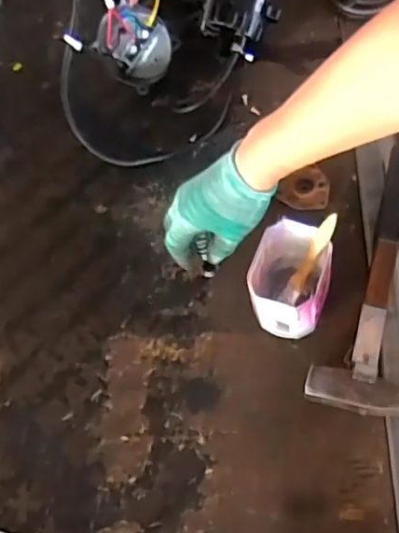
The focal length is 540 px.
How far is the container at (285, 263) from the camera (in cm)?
58.1
